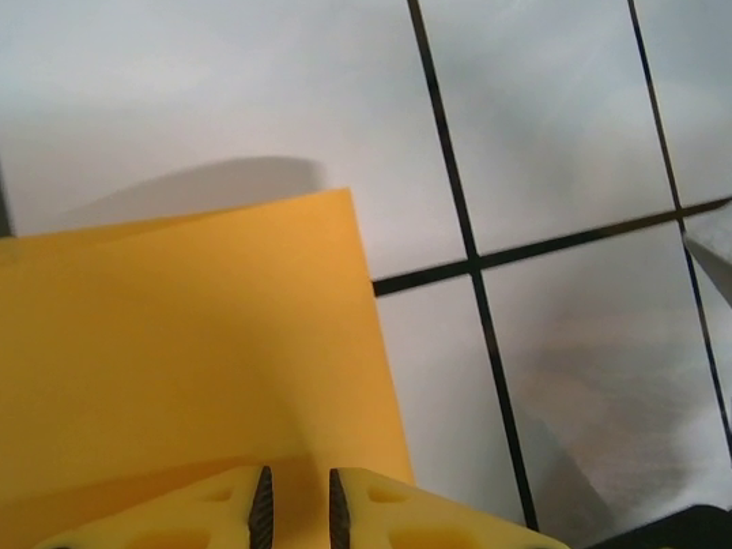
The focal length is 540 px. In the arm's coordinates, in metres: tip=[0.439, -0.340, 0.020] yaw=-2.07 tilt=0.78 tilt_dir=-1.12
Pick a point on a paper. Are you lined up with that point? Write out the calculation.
Paper: at (53, 380)
Where the gripper would land if lowered straight down: (279, 484)
Error right in the image ≈ -0.040 m
Error up in the image ≈ 0.019 m
Image right, in the arm's axes = (cos(yaw), sin(yaw)) = (cos(-2.07), sin(-2.07)) = (-0.479, -0.878)
Image up, in the arm's axes = (-sin(yaw), cos(yaw)) = (0.878, -0.479)
Move = error right × image right + error up × image up = -0.040 × (-0.479, -0.878) + 0.019 × (0.878, -0.479) = (0.036, 0.026) m
Target = tip + move = (0.439, -0.340) + (0.036, 0.026) = (0.475, -0.314) m
Length of the move = √(0.036² + 0.026²) = 0.044 m
Lined up (within 0.02 m)? 0.044 ≥ 0.02, so no
